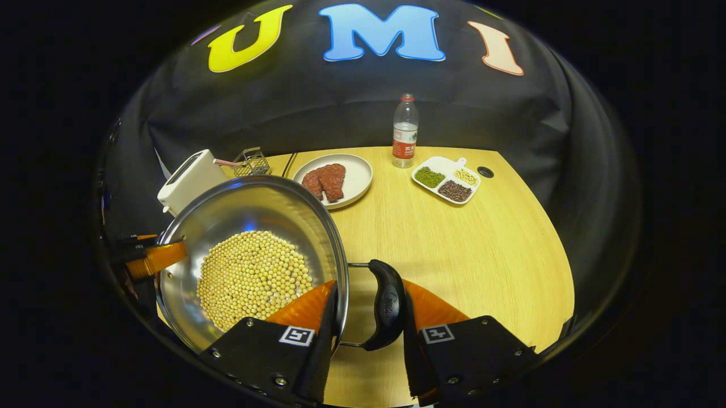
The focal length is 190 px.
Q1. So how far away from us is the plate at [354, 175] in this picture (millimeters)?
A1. It's roughly 476 mm from the lens.

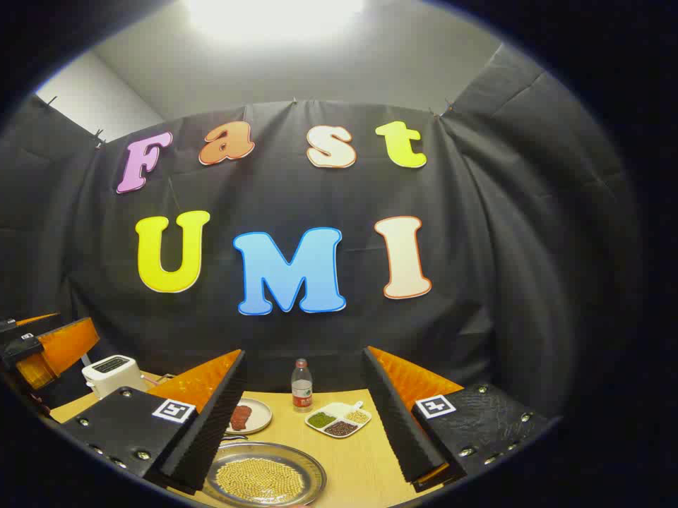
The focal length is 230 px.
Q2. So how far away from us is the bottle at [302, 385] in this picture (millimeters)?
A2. It's roughly 535 mm from the lens.

